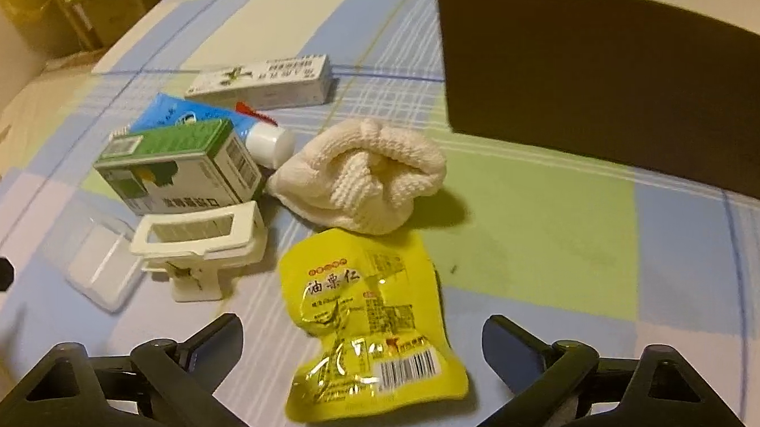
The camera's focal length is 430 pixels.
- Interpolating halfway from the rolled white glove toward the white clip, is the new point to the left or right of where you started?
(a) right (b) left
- b
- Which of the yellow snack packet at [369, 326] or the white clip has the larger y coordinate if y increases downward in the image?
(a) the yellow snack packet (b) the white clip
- a
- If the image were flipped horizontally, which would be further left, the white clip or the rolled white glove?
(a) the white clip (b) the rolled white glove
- b
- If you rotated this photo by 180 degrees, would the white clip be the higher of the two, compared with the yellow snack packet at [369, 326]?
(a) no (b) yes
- a
